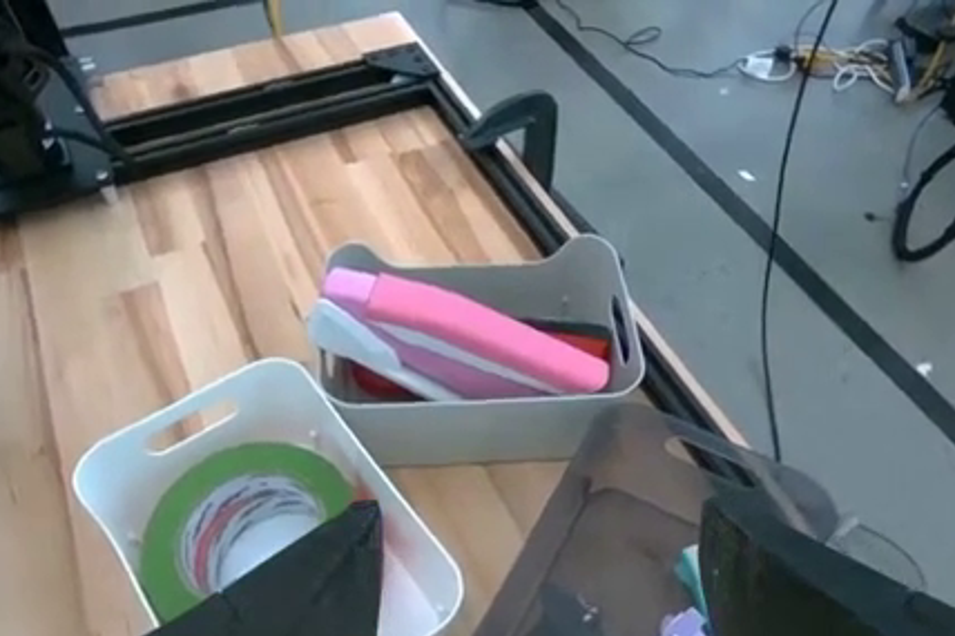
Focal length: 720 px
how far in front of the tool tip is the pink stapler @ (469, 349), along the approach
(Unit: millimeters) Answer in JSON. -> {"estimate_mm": 312}
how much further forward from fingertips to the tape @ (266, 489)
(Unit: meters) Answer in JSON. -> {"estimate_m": 0.286}
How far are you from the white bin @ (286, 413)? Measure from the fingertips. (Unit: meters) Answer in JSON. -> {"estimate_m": 0.369}
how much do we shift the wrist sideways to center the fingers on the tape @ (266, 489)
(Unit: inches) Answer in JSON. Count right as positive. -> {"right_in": -5.4}
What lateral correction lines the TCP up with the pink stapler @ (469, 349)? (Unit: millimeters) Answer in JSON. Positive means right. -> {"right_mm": -18}
